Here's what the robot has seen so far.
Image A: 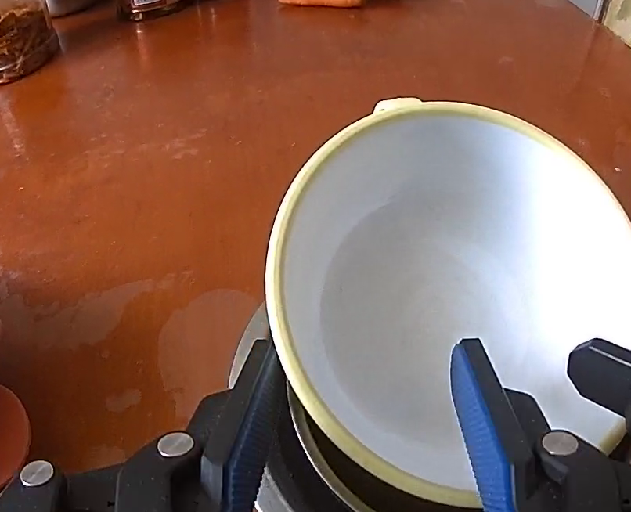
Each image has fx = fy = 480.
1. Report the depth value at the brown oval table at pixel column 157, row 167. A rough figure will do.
About 12 in.
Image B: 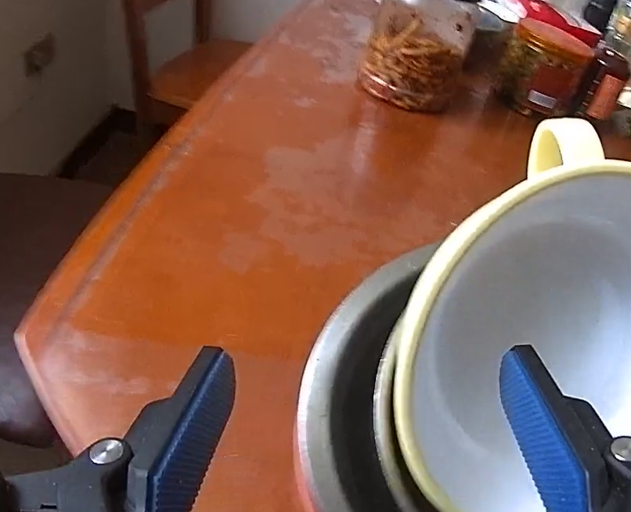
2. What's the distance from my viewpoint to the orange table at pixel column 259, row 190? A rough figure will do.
About 13 in.
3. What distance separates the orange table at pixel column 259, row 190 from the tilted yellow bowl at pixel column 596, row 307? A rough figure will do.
About 9 in.
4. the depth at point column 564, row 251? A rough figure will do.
About 5 in.
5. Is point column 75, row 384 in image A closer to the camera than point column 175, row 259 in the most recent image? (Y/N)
Y.
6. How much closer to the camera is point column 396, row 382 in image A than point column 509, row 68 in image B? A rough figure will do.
14 in.
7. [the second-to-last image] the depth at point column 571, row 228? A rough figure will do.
About 6 in.
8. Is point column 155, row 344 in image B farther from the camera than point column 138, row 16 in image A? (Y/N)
N.
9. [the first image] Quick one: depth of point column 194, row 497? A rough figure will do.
About 3 in.
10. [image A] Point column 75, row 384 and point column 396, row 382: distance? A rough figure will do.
About 6 in.
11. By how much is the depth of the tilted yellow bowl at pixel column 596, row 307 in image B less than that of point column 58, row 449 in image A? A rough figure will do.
2 in.
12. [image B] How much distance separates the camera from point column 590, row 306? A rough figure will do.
About 5 in.
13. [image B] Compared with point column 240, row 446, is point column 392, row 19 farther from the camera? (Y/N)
Y.
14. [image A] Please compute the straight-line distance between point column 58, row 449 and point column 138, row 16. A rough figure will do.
About 18 in.
